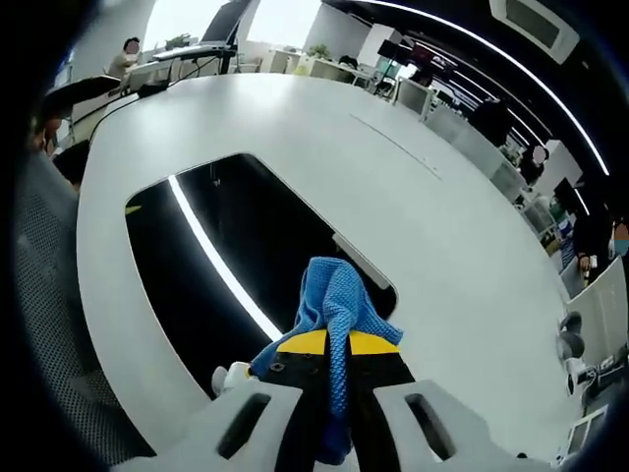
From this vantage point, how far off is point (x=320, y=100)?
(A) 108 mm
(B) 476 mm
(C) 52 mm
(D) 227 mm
(B)

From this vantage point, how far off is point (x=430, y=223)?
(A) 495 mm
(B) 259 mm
(B)

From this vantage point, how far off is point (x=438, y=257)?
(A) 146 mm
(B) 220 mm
(B)

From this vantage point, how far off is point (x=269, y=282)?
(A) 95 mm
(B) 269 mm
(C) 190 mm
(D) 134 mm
(D)

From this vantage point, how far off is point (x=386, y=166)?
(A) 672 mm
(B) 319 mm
(B)

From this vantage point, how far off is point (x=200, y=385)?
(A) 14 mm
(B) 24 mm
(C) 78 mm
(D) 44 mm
(C)

